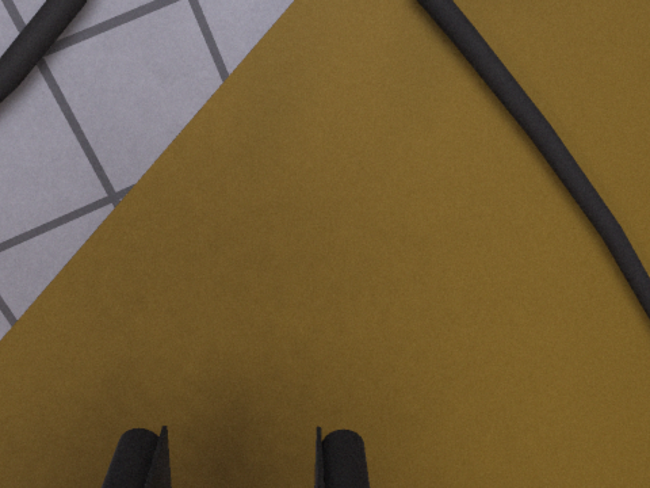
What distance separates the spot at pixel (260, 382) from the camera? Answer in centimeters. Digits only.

14.3

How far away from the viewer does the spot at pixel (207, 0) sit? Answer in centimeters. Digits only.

11.3

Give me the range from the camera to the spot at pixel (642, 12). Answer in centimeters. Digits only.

13.6

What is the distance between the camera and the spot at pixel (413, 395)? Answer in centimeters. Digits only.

15.6

